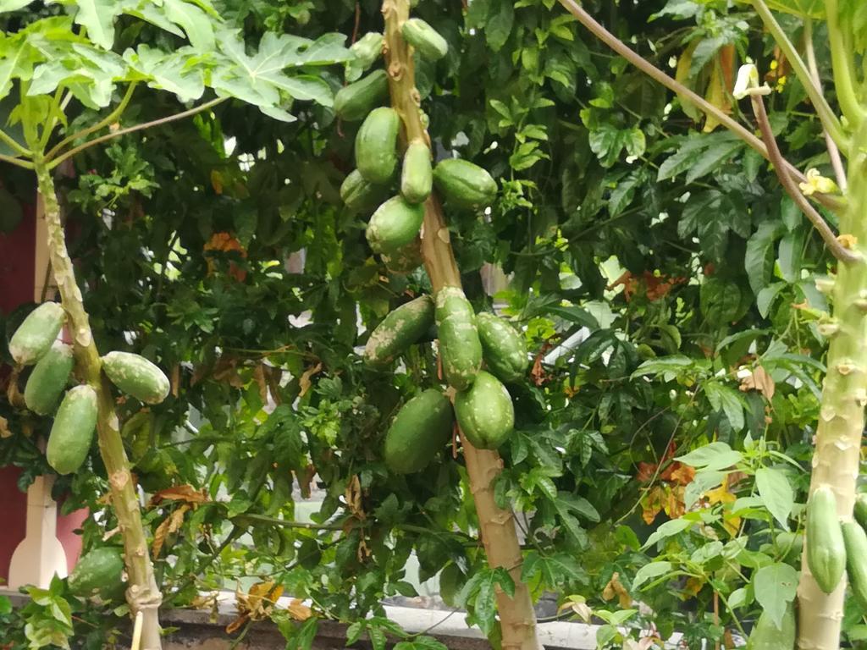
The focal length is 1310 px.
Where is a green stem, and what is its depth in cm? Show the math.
Pixel: (96, 125)
Edge pixels: (46, 157), (135, 85)
Span in the image = sqrt((135 - 46)^2 + (157 - 85)^2) = 114 px
True span: about 21.4 cm
Distance from the camera = focal length * true span / span in the image = 1310 * 21.4 / 114 = 245.9 cm
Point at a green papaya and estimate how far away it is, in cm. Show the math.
Pixel: (825, 540)
Edge pixels: (820, 485), (829, 592)
Span in the image = sqrt((829 - 820)^2 + (592 - 485)^2) = 107 px
True span: about 16.3 cm
Distance from the camera = focal length * true span / span in the image = 1310 * 16.3 / 107 = 199.6 cm
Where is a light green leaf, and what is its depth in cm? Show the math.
Pixel: (775, 589)
Edge pixels: (777, 563), (778, 628)
Span in the image = sqrt((778 - 777)^2 + (628 - 563)^2) = 65 px
True span: about 10.7 cm
Distance from the camera = focal length * true span / span in the image = 1310 * 10.7 / 65 = 215.6 cm
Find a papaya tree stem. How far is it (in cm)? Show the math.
Pixel: (793, 187)
Edge pixels: (750, 96), (840, 260)
Span in the image = sqrt((840 - 750)^2 + (260 - 96)^2) = 187 px
True span: about 29.3 cm
Distance from the camera = focal length * true span / span in the image = 1310 * 29.3 / 187 = 205.3 cm
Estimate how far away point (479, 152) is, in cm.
317.4
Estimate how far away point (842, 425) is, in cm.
202.9
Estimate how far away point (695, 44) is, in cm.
285.1
